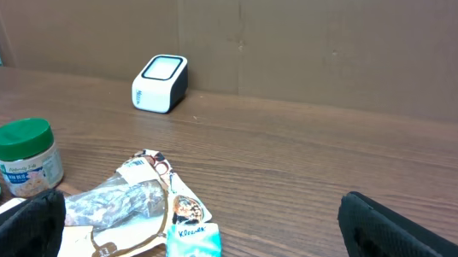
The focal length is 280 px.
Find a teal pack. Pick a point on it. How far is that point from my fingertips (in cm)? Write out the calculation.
Where the fingertips would meet: pixel (208, 204), depth: about 9.5 cm
Teal pack: pixel (192, 239), depth: about 26.6 cm
Forward = object depth - fingertip depth = 26.6 - 9.5 = 17.1 cm
Right of the fingertips: about -1.5 cm
Down from the fingertips: about 9.7 cm
Total distance = sqrt(forward^2 + right^2 + down^2) = sqrt(17.1^2 + (-1.5)^2 + 9.7^2) = 19.7 cm
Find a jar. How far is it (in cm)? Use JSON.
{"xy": [21, 142], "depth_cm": 32.7}
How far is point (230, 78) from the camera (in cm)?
65.2
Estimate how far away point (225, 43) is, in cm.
62.0
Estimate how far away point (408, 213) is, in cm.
32.8
